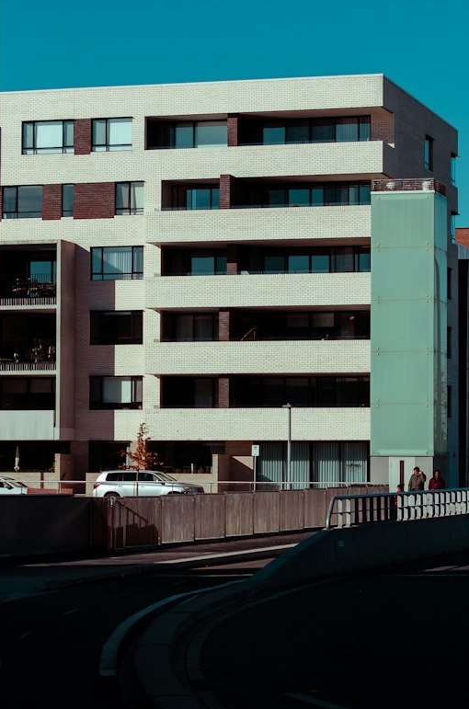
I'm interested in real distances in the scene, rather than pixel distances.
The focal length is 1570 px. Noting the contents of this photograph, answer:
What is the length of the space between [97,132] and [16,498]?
43.0 meters

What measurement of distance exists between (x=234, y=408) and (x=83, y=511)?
3384 centimetres

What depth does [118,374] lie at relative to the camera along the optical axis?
7683 cm

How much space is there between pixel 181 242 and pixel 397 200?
60.9ft

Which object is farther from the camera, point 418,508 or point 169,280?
point 169,280

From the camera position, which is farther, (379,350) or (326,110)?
(326,110)

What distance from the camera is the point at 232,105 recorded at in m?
75.6

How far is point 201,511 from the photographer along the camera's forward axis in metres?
45.5

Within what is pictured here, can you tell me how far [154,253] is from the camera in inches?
3006

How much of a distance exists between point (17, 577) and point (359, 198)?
47.0 metres

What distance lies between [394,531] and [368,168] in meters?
37.7

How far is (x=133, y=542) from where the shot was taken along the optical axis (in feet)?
138

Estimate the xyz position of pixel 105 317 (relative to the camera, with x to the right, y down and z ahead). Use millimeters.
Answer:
(-6369, -1812, 77553)

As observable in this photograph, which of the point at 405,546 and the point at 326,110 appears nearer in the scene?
the point at 405,546

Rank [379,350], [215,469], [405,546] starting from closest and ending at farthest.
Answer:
[405,546]
[379,350]
[215,469]

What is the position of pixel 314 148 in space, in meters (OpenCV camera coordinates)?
(3.77, -9.65, 73.92)

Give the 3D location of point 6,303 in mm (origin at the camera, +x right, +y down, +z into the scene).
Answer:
(-11029, -2450, 76216)

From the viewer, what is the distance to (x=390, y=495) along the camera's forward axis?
129 ft

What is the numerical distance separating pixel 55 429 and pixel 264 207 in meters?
14.6

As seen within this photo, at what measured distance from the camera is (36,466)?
7674 cm

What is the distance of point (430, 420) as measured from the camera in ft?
186

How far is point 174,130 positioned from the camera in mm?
77331

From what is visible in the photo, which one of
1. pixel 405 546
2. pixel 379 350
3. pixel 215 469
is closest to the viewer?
pixel 405 546
